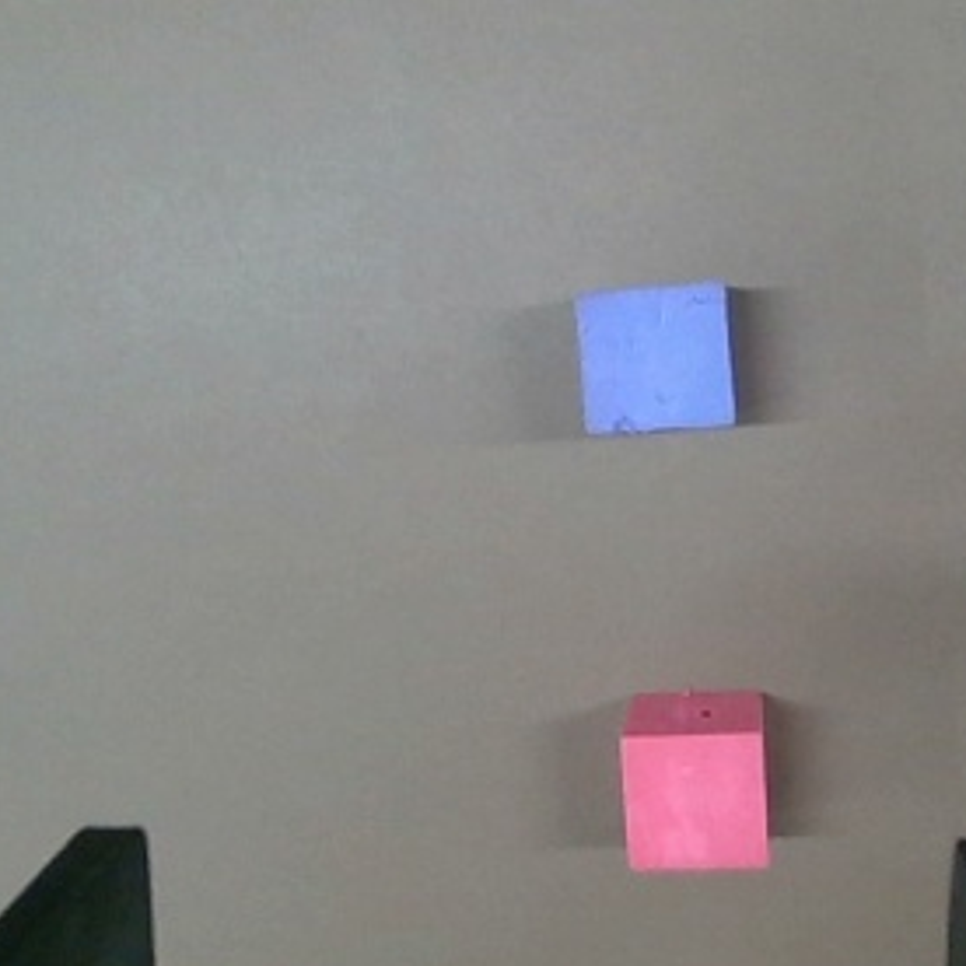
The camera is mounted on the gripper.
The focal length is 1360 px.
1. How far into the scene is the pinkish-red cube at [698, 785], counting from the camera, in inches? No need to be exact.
23
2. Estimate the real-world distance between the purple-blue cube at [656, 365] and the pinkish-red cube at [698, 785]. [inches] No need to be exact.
7
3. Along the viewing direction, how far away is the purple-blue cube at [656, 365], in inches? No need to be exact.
22
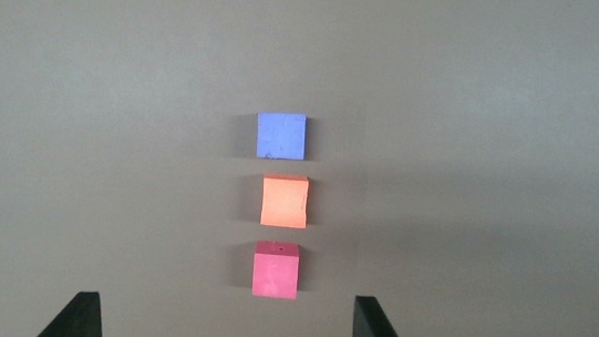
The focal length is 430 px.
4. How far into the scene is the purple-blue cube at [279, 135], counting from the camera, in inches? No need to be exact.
22
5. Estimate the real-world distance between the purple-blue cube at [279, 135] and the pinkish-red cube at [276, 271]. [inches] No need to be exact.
7
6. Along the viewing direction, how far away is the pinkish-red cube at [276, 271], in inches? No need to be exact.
23
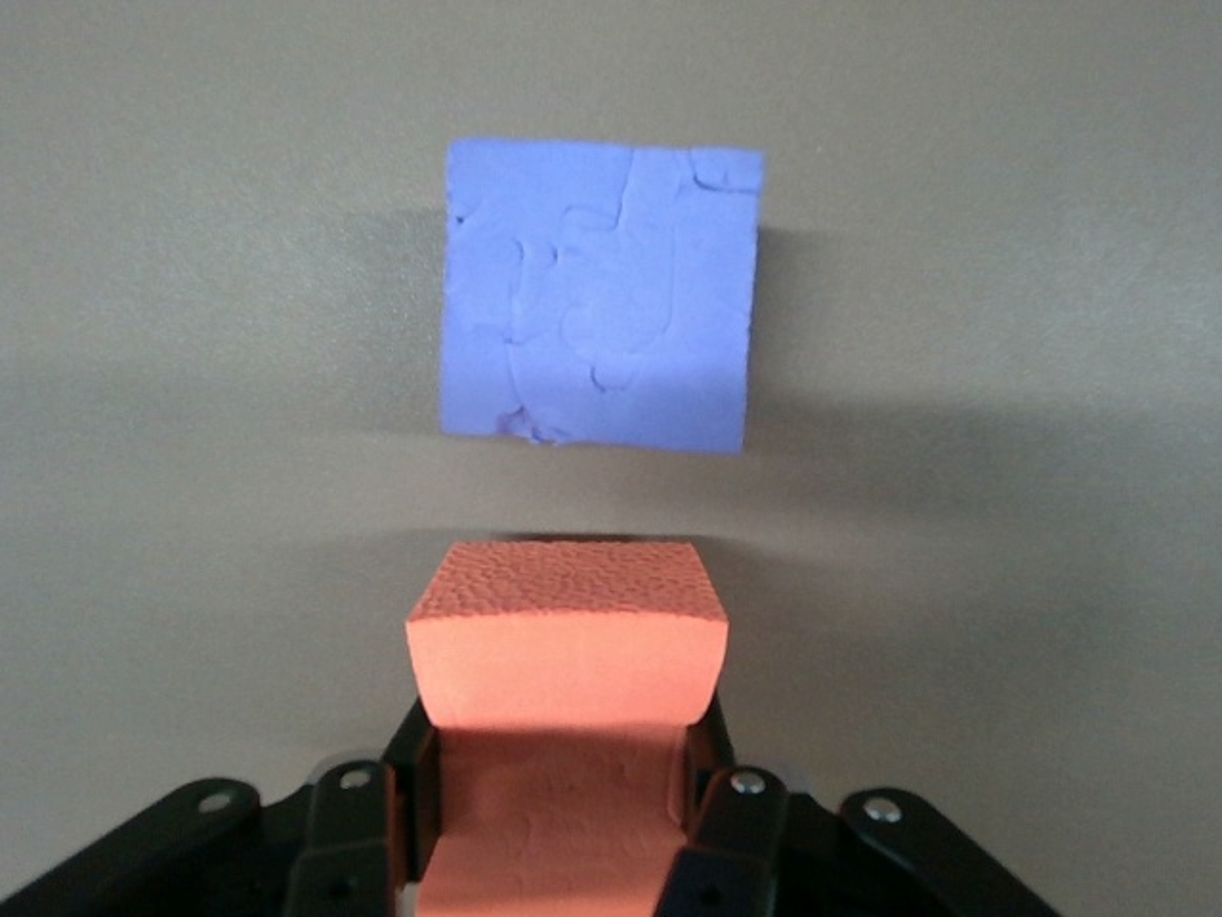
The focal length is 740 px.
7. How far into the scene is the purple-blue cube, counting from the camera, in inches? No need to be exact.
6
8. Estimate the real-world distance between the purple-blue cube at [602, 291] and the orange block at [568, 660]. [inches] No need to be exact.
3
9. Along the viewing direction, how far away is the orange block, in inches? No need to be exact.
5
